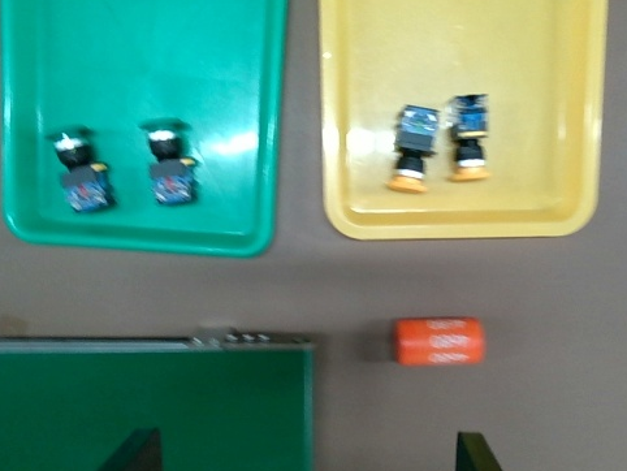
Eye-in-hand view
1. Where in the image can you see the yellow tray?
(459, 26)
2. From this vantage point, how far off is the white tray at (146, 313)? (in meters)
Can't see any white tray.
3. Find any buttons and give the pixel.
(83, 171)
